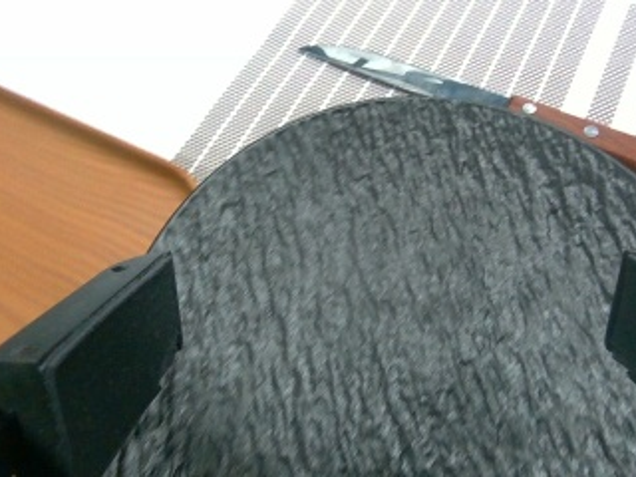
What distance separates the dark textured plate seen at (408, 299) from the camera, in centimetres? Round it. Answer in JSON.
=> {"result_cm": 15}
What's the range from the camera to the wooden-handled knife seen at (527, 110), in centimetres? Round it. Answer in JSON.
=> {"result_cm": 18}
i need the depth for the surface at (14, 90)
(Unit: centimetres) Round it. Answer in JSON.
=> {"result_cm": 23}
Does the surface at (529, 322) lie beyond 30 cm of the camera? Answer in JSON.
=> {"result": false}
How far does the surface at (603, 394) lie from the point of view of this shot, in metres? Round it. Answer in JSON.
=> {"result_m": 0.13}
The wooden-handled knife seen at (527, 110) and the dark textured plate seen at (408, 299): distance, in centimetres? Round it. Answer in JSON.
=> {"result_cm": 10}
